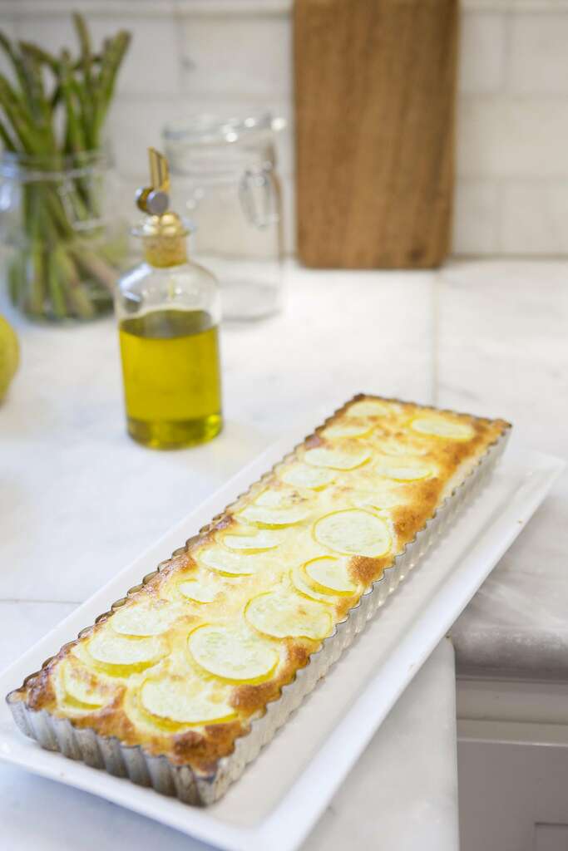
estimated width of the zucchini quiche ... 92 mm
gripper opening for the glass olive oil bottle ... 67 mm
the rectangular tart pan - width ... 104 mm
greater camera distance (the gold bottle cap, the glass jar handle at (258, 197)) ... The glass jar handle
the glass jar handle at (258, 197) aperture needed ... 30 mm
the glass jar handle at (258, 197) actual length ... 52 mm
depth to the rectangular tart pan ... 842 mm
